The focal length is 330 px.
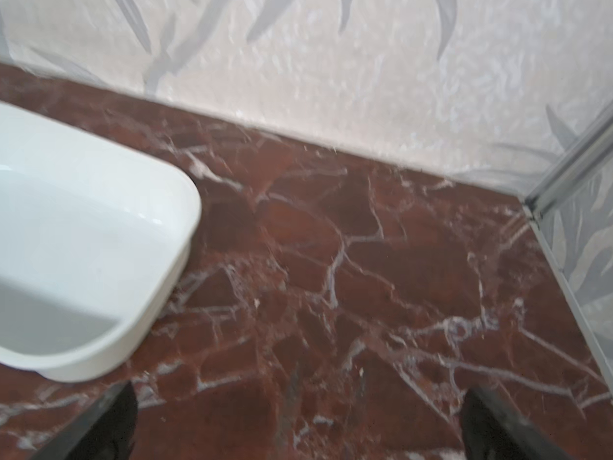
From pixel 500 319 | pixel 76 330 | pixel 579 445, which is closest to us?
pixel 76 330

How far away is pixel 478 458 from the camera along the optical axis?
0.092 metres

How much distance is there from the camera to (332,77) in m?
0.435

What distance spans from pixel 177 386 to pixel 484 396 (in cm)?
21.8

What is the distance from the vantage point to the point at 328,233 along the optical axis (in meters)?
0.365

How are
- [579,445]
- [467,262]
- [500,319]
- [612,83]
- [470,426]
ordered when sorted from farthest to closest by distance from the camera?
[612,83]
[467,262]
[500,319]
[579,445]
[470,426]

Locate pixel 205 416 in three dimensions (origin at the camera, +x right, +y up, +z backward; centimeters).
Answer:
(-7.1, -12.1, -23.7)

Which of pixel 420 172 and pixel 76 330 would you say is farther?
pixel 420 172

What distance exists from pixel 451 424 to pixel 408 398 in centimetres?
3.7

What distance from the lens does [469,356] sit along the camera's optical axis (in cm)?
31.8

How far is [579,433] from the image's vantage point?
30.1 cm

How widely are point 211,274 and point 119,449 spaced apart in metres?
0.218

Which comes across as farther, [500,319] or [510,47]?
[510,47]

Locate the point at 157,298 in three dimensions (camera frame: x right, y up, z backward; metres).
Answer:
(-0.104, -0.044, -0.228)

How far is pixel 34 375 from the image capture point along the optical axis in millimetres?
224

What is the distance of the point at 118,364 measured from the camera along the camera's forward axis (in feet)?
0.762

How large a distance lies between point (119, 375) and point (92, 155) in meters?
0.176

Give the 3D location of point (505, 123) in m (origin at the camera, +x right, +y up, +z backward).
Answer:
(0.276, 0.140, -0.464)

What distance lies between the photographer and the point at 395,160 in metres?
0.483

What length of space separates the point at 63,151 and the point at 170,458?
0.255m

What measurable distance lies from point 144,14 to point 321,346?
41.9cm

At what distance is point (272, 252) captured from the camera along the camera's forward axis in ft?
1.088

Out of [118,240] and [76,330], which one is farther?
[118,240]
